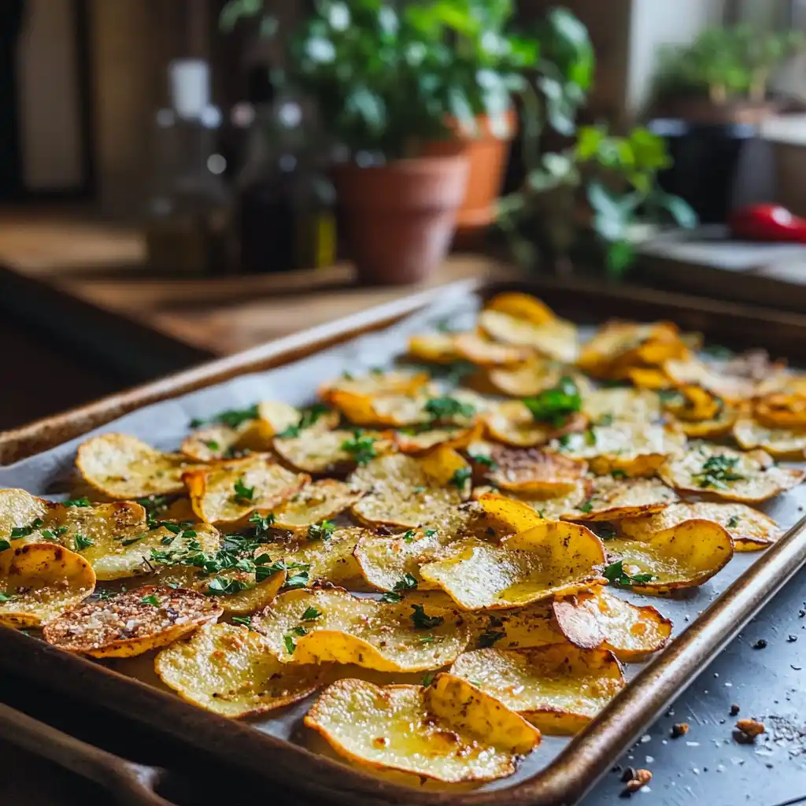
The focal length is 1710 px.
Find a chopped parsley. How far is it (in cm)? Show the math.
Location: (229, 417)
Endpoints: (190, 424), (257, 412)
Size in the image = sqrt((257 - 190)**2 + (424 - 412)**2) = 68 px
Real size ~ 2.6 cm
Distance from the camera = focal length * real size / size in the image = 1710 * 2.6 / 68 = 65.4 cm
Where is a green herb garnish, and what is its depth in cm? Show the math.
Location: (556, 403)
Endpoints: (532, 414), (578, 392)
Size in the image = sqrt((578 - 532)**2 + (414 - 392)**2) = 51 px
Real size ~ 2.0 cm
Distance from the camera = focal length * real size / size in the image = 1710 * 2.0 / 51 = 67.1 cm
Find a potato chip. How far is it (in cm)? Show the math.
Location: (423, 730)
Endpoints: (308, 711), (537, 744)
Size in the image = sqrt((537 - 308)**2 + (744 - 711)**2) = 231 px
Real size ~ 6.5 cm
Distance from the camera = focal length * real size / size in the image = 1710 * 6.5 / 231 = 48.1 cm
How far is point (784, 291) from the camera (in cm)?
81.8
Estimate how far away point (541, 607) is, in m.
0.53
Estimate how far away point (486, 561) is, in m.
0.54
